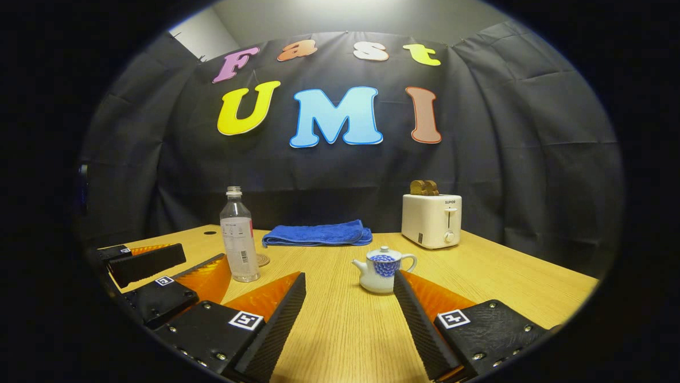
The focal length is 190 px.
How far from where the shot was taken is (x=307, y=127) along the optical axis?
605mm

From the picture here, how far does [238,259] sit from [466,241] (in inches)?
22.82

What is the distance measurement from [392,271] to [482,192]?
0.516 meters

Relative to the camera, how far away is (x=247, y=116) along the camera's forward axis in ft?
2.011

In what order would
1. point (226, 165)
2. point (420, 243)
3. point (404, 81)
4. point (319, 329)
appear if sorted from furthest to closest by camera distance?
point (226, 165) > point (404, 81) > point (420, 243) > point (319, 329)

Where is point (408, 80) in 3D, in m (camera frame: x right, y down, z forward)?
(0.246, -0.469, 0.532)

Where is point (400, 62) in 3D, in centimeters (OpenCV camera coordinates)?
(23.0, -58.3, 52.6)

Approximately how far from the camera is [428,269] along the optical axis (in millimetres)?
311

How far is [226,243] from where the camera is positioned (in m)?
0.257

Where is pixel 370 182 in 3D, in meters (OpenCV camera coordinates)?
(0.097, -0.031, 0.583)

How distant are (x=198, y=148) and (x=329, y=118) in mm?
575

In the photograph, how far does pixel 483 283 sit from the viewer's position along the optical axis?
221 millimetres

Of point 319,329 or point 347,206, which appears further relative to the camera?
point 347,206

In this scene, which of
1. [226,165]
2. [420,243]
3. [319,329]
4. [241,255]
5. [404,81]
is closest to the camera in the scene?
[319,329]

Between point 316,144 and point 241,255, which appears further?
point 316,144

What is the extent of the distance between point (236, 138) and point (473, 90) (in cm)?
96.9

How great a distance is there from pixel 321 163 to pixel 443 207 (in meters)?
0.405

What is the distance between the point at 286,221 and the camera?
25.10 inches

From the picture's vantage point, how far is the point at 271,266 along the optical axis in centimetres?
33.6

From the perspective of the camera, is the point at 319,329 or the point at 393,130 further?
the point at 393,130

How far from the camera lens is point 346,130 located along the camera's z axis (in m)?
0.586

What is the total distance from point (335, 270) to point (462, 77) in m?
0.890

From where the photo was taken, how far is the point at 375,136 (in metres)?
0.563
